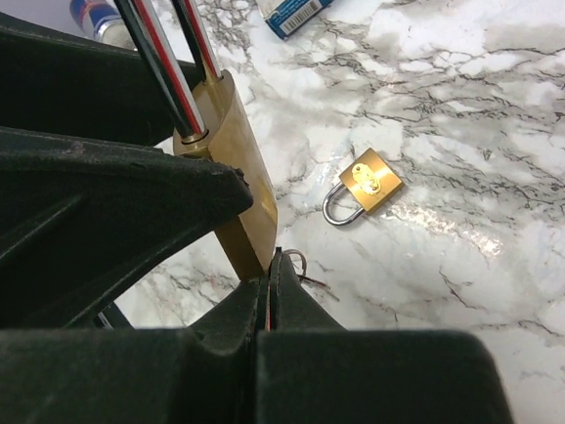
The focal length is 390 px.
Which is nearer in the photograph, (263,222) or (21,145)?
(21,145)

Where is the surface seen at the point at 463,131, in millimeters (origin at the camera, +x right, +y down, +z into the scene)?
(117, -52, 245)

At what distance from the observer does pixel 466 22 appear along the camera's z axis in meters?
0.262

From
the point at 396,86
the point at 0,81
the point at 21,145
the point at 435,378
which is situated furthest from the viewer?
the point at 396,86

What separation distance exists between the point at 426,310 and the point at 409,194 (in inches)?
2.96

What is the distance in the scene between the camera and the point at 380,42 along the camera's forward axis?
297mm

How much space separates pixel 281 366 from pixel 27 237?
7.2 cm

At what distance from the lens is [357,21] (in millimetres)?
314

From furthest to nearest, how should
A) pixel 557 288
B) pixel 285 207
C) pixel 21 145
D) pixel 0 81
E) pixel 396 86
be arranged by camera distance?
pixel 285 207
pixel 396 86
pixel 557 288
pixel 0 81
pixel 21 145

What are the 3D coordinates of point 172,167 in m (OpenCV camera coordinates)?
(-0.023, -0.009, 0.082)

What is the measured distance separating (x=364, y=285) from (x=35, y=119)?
205 mm

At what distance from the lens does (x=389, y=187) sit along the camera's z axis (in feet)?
0.829

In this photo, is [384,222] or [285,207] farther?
[285,207]

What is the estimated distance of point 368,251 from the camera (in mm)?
261

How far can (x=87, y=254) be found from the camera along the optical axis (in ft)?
0.291

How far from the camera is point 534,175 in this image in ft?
0.712

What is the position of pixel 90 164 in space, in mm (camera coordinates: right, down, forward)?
(-38, -9, 76)

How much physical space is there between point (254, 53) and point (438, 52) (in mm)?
178

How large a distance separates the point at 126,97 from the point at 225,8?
34.2 cm

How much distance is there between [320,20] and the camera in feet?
1.105

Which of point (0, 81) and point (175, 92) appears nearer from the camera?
point (175, 92)

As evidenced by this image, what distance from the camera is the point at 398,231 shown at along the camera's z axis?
25.3cm

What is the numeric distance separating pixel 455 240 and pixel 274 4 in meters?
0.242
